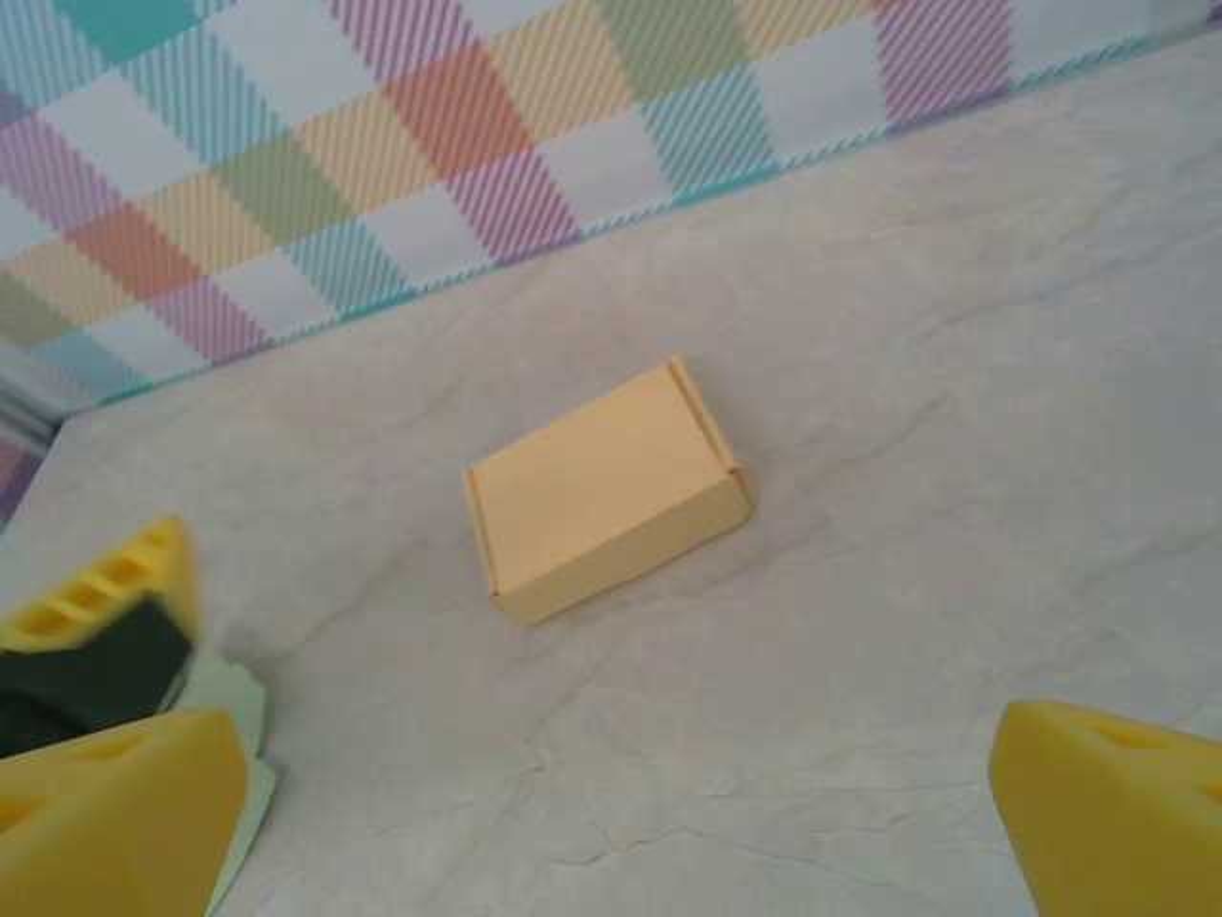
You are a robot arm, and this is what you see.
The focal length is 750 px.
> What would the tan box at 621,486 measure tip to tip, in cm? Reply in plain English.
The real-world length of the tan box at 621,486 comes to approximately 15.1 centimeters.
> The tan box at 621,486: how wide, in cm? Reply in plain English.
A gripper closing on the tan box at 621,486 needs an opening of about 10.7 centimeters.
